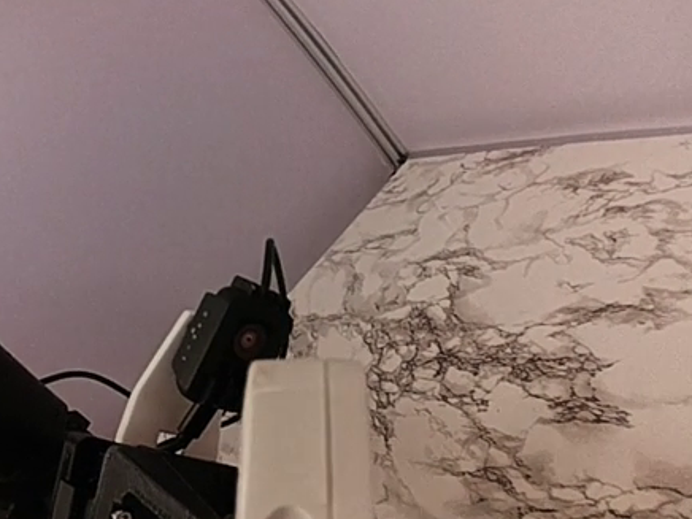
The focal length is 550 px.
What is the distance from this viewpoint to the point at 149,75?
74.6 centimetres

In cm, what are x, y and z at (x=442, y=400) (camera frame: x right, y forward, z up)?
(8.3, 45.1, -11.9)

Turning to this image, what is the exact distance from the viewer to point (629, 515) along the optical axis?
276mm

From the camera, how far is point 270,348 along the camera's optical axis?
0.746ft

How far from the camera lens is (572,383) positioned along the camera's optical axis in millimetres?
379

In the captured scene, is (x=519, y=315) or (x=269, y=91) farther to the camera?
(x=269, y=91)

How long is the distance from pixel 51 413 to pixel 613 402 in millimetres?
349

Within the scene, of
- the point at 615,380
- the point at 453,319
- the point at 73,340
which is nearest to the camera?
the point at 615,380

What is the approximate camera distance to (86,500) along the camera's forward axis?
0.18 meters

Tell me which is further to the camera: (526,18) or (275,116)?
(275,116)

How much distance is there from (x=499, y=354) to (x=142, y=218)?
54.0cm

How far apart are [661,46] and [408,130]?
1.608 feet

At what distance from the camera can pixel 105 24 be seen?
2.306ft

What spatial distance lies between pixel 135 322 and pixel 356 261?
333mm

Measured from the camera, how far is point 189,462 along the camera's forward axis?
200 millimetres

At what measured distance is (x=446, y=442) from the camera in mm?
413

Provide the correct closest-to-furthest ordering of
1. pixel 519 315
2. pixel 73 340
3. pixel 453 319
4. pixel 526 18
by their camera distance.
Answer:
pixel 519 315, pixel 453 319, pixel 526 18, pixel 73 340

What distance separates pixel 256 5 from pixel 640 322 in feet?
2.44

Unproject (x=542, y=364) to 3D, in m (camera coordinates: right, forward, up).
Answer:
(0.157, 0.413, -0.082)

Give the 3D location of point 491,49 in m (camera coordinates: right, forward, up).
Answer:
(0.188, 0.645, 0.262)

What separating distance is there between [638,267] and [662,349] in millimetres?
91

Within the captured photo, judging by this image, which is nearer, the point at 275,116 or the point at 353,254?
the point at 353,254

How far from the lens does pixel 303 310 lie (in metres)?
0.72
